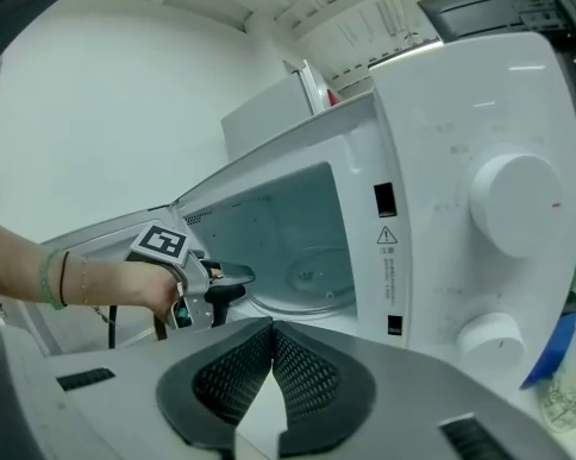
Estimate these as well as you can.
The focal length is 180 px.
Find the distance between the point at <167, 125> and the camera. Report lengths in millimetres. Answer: About 746mm from the camera.
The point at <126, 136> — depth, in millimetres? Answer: About 592mm.
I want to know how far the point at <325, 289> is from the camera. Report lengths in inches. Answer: About 11.3in.
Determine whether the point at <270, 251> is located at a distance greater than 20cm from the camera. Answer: Yes.
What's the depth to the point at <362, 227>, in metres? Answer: It's roughly 0.124m from the lens.
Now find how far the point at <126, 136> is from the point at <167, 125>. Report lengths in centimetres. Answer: approx 22.0cm
